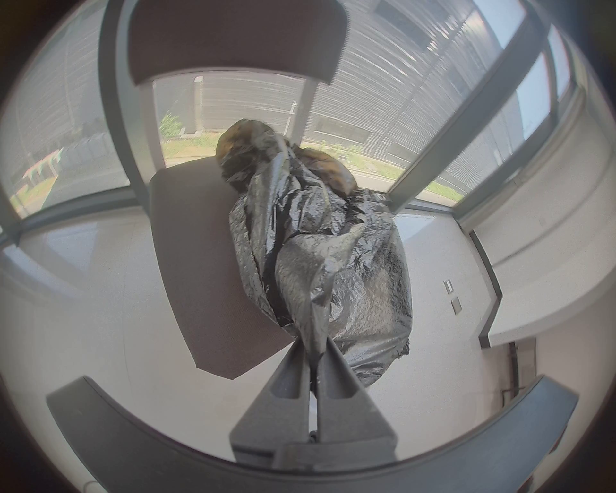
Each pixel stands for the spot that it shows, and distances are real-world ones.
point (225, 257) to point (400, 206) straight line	1223mm
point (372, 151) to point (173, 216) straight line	953mm
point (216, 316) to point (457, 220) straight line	2704mm
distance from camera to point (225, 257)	200mm
